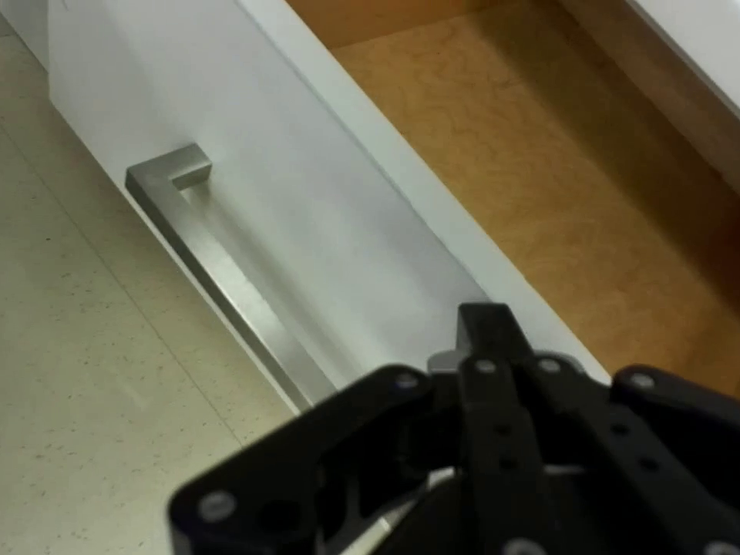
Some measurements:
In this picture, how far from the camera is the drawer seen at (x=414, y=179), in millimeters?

About 181 mm

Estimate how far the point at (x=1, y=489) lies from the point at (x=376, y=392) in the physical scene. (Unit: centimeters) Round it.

About 93 cm

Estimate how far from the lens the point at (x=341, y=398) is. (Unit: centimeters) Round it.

About 11 cm

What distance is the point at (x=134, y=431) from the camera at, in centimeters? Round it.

About 93 cm

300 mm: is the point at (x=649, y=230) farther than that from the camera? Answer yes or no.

Yes

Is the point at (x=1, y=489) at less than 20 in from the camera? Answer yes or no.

No

